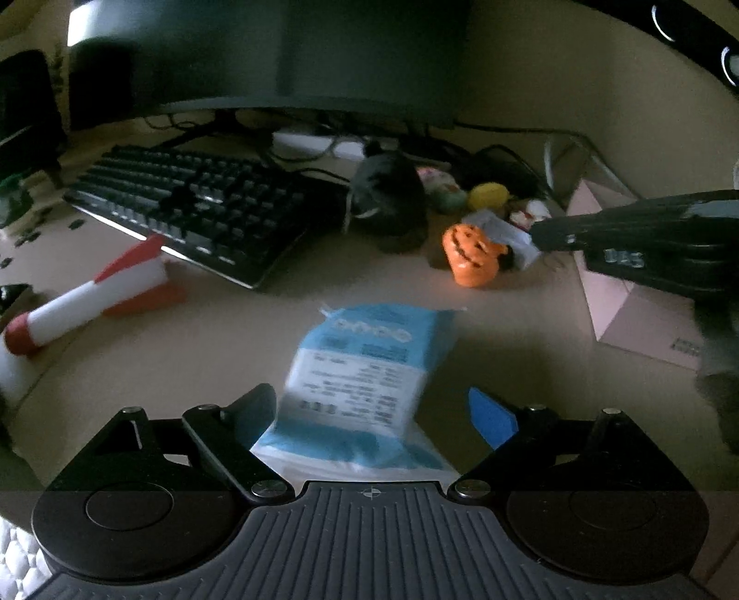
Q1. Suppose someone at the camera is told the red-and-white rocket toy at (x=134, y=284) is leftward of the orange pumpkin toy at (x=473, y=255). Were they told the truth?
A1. yes

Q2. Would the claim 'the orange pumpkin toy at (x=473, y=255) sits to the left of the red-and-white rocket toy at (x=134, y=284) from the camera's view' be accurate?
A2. no

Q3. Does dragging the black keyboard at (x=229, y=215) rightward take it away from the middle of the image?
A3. no

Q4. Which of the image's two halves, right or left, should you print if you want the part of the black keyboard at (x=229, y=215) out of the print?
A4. right

